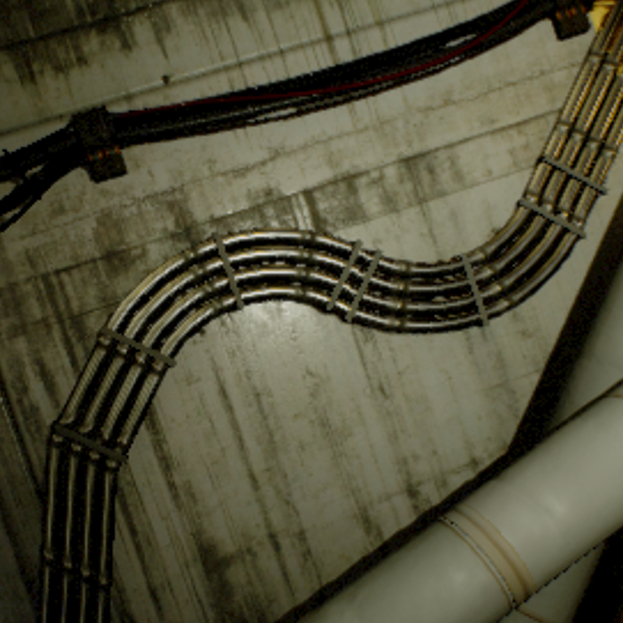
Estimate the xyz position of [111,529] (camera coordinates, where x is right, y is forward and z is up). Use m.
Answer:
(-1.13, 3.91, -1.22)

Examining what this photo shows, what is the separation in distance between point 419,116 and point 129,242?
1922mm

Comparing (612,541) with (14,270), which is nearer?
(14,270)

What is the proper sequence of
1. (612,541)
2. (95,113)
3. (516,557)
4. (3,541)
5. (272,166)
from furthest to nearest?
(612,541), (272,166), (95,113), (3,541), (516,557)

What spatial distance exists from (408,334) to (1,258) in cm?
242

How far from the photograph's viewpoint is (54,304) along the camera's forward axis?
13.1 feet

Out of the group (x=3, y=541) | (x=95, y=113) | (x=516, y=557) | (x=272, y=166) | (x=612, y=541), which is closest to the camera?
(x=516, y=557)

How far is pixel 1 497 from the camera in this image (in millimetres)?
3834

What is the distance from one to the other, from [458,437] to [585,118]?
210 cm

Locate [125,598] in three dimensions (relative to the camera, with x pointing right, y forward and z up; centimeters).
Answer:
(-107, 397, -163)

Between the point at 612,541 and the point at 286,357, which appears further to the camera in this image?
the point at 612,541

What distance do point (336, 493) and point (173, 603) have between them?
1.14 m

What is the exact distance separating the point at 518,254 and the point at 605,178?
0.76 m

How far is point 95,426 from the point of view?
3.95 m

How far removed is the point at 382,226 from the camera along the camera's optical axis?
4561 mm

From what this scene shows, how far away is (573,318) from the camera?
484cm

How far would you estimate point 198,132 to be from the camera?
427cm

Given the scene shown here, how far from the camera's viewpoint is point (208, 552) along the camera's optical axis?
4.11m

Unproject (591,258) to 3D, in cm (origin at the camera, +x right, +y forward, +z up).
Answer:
(169, 490, 31)

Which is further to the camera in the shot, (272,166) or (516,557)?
(272,166)

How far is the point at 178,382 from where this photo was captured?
4.15 meters

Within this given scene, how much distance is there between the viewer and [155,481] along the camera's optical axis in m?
4.07

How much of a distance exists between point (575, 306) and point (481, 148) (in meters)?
1.14
